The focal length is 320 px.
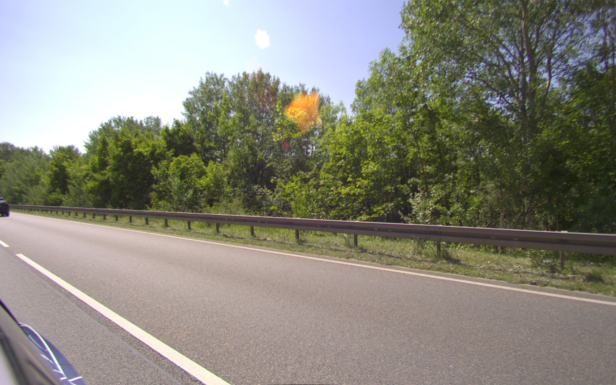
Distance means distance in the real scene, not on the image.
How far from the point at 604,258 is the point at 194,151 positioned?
29.3m

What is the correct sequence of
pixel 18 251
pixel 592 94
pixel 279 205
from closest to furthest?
1. pixel 592 94
2. pixel 18 251
3. pixel 279 205

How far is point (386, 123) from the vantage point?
14.6 metres

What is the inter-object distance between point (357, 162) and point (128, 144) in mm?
19372

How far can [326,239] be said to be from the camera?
9524mm

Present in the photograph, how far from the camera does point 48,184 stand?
1550 inches

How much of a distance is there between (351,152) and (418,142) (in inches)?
160

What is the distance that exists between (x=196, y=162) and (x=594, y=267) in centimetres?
2295

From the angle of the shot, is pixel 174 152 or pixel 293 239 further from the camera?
pixel 174 152

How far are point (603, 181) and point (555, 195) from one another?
1047 millimetres

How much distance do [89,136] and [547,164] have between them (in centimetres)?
6403

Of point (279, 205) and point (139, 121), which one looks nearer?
point (279, 205)

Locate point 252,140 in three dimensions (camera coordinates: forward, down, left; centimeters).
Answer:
(2575, -399, 407)

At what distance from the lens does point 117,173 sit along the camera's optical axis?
87.9 ft

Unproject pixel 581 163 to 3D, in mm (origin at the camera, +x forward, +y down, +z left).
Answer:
(8862, -747, -7706)

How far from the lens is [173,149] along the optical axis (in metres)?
26.0

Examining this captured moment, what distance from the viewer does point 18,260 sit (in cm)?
763

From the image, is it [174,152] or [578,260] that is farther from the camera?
[174,152]

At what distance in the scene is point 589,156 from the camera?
848 cm

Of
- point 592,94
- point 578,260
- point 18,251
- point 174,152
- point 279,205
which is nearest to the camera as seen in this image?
point 578,260

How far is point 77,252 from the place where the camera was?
28.3 ft

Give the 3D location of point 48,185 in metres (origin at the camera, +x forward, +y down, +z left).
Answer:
(39.32, -0.71, 31.25)

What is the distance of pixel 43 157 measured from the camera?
5555cm
